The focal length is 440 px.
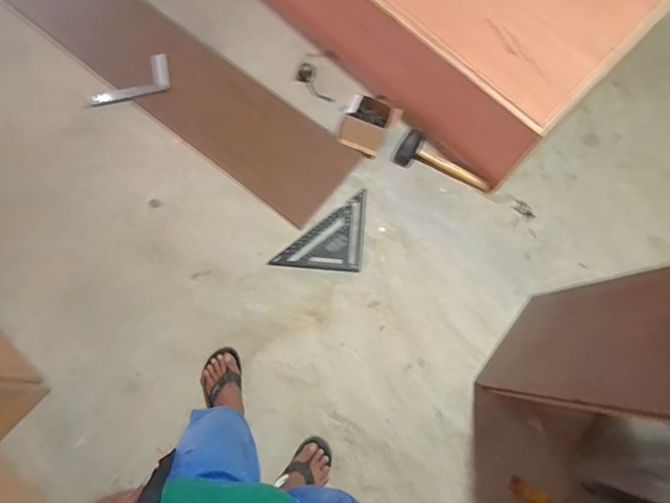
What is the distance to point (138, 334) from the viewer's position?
1404mm

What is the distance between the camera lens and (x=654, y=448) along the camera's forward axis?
1.081 meters

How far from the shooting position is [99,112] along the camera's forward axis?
5.491 ft

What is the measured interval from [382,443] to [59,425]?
0.972 meters

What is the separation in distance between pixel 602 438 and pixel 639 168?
1057 mm

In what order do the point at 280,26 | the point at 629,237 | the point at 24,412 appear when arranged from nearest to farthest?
the point at 24,412
the point at 629,237
the point at 280,26

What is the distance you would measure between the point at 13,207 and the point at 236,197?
0.774 m

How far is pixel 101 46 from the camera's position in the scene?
1659mm

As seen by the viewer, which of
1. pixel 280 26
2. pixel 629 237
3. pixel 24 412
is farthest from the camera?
pixel 280 26

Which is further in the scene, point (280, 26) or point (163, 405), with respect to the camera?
point (280, 26)

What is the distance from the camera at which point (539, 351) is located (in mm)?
1183

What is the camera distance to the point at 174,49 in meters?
1.703

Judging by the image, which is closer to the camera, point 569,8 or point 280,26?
point 569,8

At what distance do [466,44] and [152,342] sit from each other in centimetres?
135.1

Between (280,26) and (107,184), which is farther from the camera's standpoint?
(280,26)

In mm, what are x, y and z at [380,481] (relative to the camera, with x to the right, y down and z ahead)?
(136, 685, 1297)

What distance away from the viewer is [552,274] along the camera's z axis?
145.8 centimetres

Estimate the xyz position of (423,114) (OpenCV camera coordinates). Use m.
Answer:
(0.397, -0.610, 2.001)

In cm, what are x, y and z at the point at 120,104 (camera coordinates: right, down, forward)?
(-81.3, -55.2, 168.7)

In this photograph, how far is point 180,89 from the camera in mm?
1715

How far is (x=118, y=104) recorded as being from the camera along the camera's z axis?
168.4 cm

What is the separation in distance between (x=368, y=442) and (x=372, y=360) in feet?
0.794

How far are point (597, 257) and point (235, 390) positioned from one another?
123.0 centimetres
